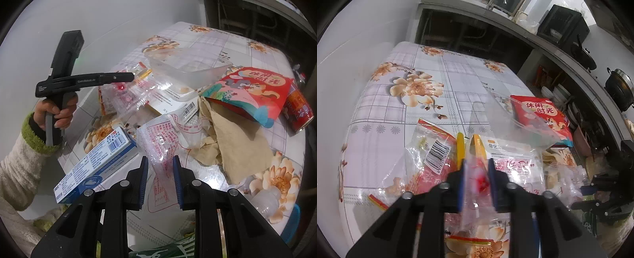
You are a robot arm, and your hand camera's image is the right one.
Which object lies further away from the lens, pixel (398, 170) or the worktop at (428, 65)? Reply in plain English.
Out of pixel (398, 170) and the worktop at (428, 65), the one further from the camera is the worktop at (428, 65).
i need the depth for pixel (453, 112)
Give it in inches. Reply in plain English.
Pixel (453, 112) is at a depth of 8.6 inches.
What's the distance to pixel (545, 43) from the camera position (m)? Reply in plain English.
Along the camera's viewing axis, pixel (545, 43) is 0.620 metres out.
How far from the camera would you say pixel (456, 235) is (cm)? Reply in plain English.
From where the picture was taken, pixel (456, 235) is about 10.6 centimetres away.
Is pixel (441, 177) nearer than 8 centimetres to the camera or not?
No
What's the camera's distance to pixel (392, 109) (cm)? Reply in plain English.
Along the camera's viewing axis, pixel (392, 109) is 16.2 centimetres out.
